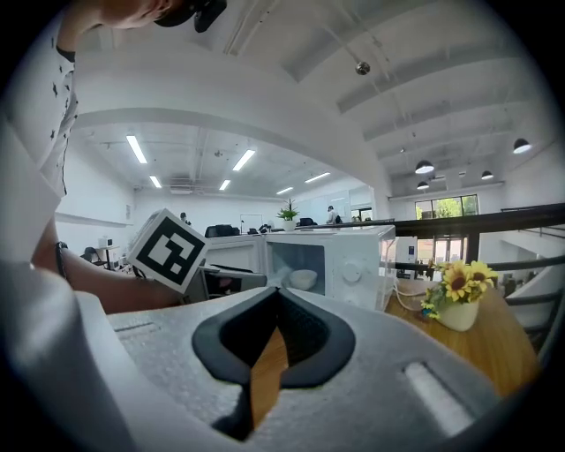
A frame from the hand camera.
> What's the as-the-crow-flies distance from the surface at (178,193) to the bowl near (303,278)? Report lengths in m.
5.80 meters
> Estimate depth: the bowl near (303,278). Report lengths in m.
0.45 meters
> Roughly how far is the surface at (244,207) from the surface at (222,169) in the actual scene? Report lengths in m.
1.82 meters
